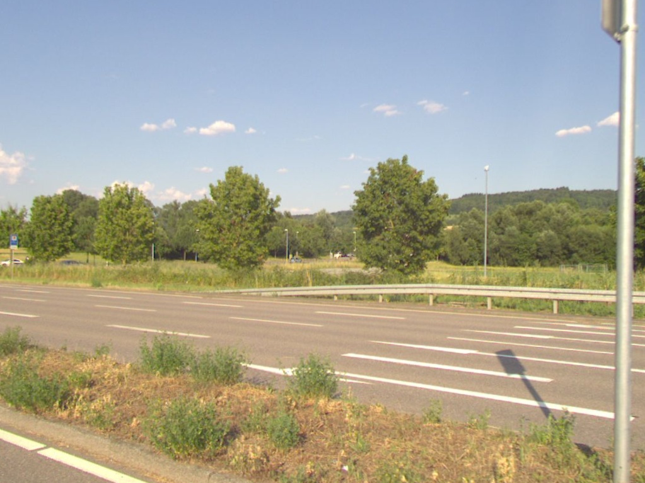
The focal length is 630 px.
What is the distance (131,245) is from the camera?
56589 millimetres

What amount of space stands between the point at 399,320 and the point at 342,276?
12141 millimetres

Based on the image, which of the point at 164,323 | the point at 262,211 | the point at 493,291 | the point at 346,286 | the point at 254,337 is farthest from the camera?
the point at 262,211

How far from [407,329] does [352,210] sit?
23.8 m

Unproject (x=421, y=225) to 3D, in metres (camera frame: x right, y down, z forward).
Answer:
(5.82, -0.91, 37.40)

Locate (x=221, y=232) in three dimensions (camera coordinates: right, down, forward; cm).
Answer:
(-785, -64, 4851)

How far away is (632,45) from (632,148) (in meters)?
0.50

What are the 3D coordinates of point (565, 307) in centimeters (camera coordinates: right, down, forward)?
(704, 187, 1847)

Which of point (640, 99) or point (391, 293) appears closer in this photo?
point (640, 99)

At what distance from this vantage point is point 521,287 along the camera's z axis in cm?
2312

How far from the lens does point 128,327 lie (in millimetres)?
13024

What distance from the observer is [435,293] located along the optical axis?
67.7 feet

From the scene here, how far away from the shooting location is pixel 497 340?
1224 cm

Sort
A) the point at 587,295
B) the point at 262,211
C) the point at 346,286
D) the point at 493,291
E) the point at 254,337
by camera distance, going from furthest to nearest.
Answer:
the point at 262,211 → the point at 346,286 → the point at 493,291 → the point at 587,295 → the point at 254,337

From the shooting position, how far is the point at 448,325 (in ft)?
51.1

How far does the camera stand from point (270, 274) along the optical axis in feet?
103

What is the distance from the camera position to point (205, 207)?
47901 millimetres

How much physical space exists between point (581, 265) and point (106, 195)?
45970 mm

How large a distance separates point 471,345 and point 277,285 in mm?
19572

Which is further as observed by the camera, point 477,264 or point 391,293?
point 477,264

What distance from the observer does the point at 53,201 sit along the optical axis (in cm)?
6817

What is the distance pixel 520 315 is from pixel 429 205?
65.3ft

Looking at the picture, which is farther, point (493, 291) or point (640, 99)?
point (493, 291)
